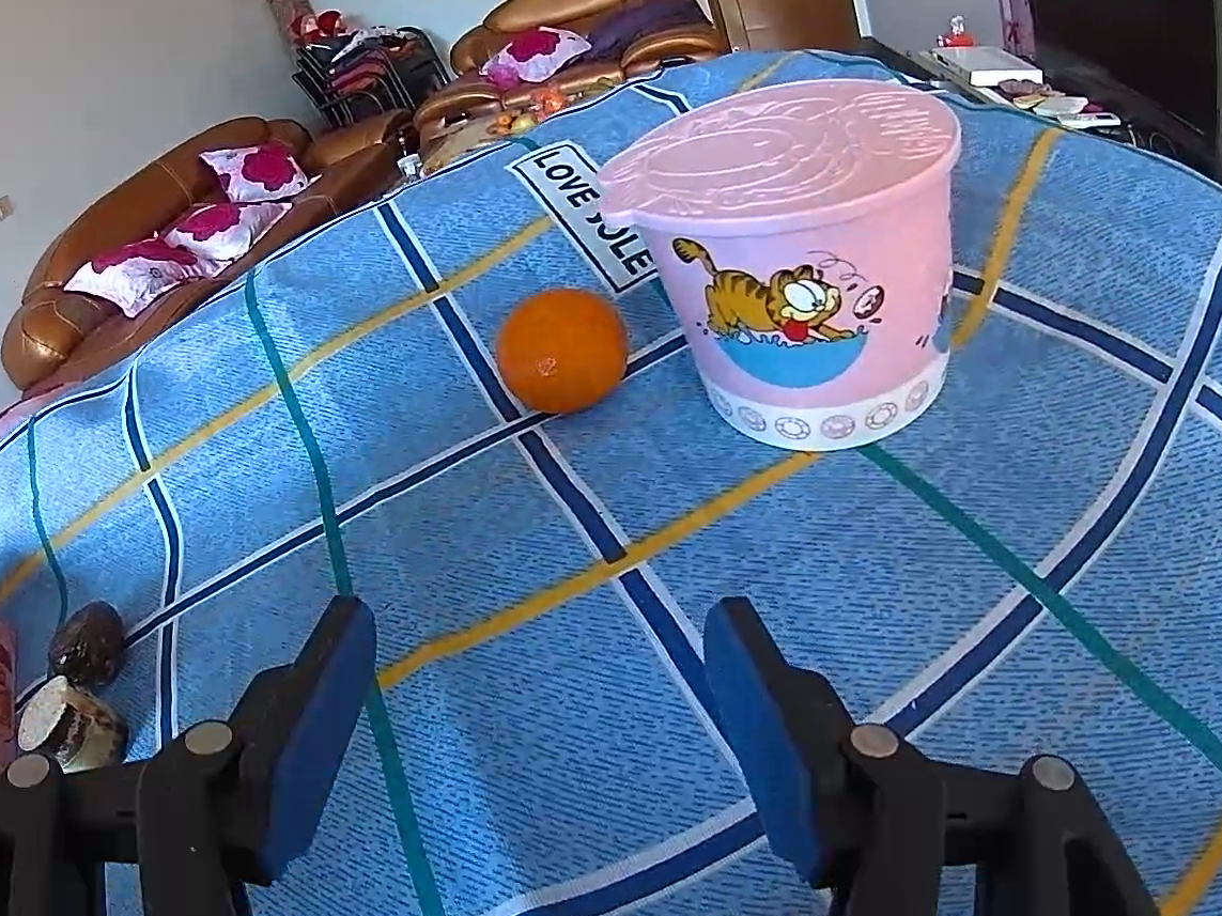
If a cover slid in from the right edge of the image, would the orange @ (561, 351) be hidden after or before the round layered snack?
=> before
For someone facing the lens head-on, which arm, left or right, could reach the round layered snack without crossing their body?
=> right
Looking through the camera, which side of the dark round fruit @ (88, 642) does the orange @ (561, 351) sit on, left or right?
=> right
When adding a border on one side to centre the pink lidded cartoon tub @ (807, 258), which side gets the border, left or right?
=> right
